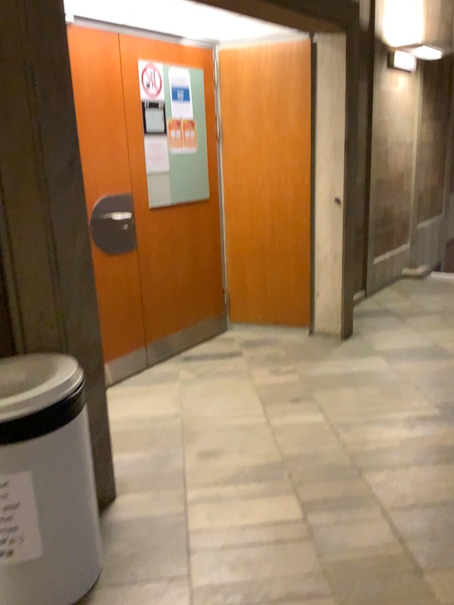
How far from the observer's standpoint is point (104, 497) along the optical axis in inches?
92.2

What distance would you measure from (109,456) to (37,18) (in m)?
1.65

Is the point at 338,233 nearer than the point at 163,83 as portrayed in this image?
No

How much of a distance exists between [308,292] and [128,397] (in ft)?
5.09

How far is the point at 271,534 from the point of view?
2.16 m

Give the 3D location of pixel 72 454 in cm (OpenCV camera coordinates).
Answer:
(-47, 46, 174)

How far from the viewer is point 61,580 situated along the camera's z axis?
1784mm

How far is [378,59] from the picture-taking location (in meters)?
4.87

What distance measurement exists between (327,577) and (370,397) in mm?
1546

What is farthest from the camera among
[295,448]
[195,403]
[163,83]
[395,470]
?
[163,83]

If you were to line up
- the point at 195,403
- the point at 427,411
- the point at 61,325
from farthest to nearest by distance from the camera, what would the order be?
the point at 195,403
the point at 427,411
the point at 61,325

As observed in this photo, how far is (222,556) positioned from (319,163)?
2727mm

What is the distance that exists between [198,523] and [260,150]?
2.73 meters

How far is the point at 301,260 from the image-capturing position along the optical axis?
13.8ft

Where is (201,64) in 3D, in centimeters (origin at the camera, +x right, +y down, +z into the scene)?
(-18, -164, 395)

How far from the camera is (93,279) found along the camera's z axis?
11.1ft

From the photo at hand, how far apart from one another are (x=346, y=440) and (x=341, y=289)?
5.32 feet

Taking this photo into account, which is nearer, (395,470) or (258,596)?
(258,596)

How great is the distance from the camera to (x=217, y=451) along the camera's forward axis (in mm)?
2800

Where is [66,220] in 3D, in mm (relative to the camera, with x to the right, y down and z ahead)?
(-571, -294, 2053)

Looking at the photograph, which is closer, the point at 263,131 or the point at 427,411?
the point at 427,411

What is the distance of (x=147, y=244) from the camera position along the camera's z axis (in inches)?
146

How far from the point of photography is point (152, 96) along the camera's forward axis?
361cm
